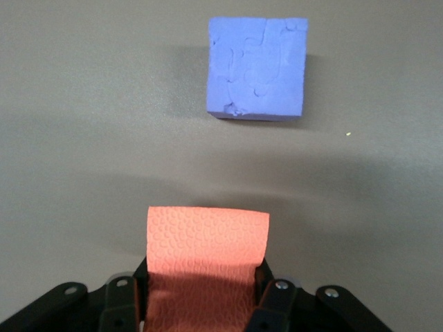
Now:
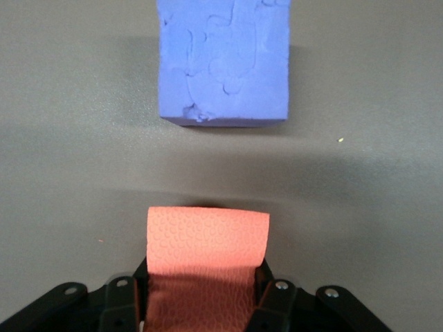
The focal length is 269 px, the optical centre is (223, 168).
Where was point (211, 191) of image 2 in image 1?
[239, 172]
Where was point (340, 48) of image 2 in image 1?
[351, 57]
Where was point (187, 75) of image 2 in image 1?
[228, 81]
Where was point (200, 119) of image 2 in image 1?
[236, 114]
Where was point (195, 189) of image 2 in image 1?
[226, 169]
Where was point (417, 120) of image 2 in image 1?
[416, 119]
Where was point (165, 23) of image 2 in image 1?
[214, 43]
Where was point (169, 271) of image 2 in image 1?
moved
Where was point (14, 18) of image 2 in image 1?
[94, 32]
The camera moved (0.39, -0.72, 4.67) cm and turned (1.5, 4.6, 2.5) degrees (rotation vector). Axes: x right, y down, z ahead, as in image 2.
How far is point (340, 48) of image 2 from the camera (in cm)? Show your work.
Same point in image 1: (351, 57)
Lens distortion: small
Without the rotation = (351, 57) rotated by (-1.5, -4.6, -2.5) degrees = (320, 64)
Shift in x = 320 - 340 = -20 px
Pixels from centre = 320 - 223 = 97 px
Depth = (focal length * move right - pixels from centre * move ahead) / shift = (269 * 0.39 - 97 * 4.67) / (-20) = (104.91 - 452.99) / (-20) = -348.08 / (-20) = 17.4 cm
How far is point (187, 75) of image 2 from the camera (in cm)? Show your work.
Same point in image 1: (228, 81)
Lens distortion: small
Without the rotation = (228, 81) rotated by (-1.5, -4.6, -2.5) degrees = (203, 89)
Shift in x = 203 - 187 = 16 px
Pixels from centre = 203 - 223 = -20 px
Depth = (focal length * move right - pixels from centre * move ahead) / shift = (269 * 0.39 - (-20) * 4.67) / 16 = (104.91 - (-93.4)) / 16 = 198.31 / 16 = 12.4 cm
